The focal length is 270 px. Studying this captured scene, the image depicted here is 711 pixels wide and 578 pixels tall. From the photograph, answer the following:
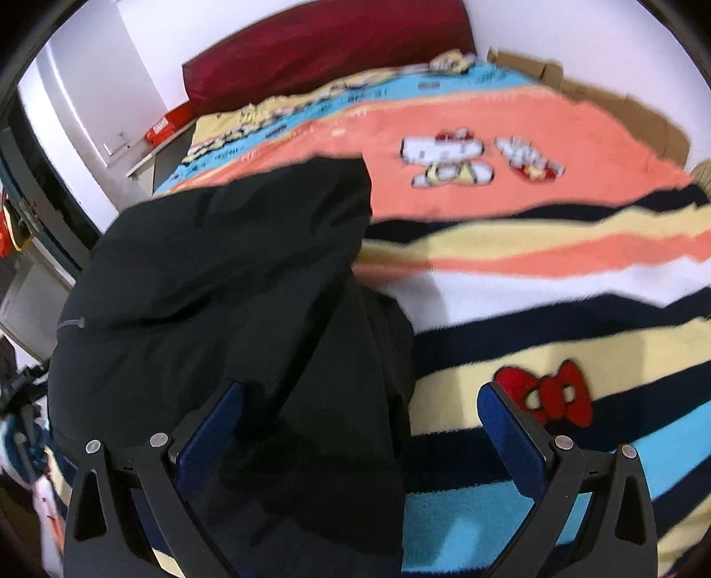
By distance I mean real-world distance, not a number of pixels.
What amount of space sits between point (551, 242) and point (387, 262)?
0.157 m

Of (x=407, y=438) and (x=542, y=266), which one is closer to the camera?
(x=407, y=438)

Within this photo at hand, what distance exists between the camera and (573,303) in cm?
16.3

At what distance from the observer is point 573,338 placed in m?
0.150

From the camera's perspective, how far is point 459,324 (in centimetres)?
19.2

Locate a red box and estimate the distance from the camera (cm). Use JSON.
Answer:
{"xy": [168, 125], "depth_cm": 92.9}

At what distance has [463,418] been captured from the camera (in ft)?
0.489

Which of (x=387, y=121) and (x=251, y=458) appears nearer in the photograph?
(x=251, y=458)

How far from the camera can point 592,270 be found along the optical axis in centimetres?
17.0

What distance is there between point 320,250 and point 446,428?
130 millimetres

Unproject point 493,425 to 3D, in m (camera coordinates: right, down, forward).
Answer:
(0.050, 0.046, 0.088)

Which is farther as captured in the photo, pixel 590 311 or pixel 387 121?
pixel 387 121

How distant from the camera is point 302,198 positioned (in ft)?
0.574

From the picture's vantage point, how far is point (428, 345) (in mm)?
191

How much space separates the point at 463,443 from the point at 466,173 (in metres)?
0.322

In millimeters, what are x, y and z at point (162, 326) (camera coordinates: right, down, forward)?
(-116, 13, 128)

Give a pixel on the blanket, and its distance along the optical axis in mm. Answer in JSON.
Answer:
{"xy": [533, 276], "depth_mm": 189}

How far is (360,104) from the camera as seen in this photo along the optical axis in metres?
0.649

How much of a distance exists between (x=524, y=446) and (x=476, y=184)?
1.028 ft
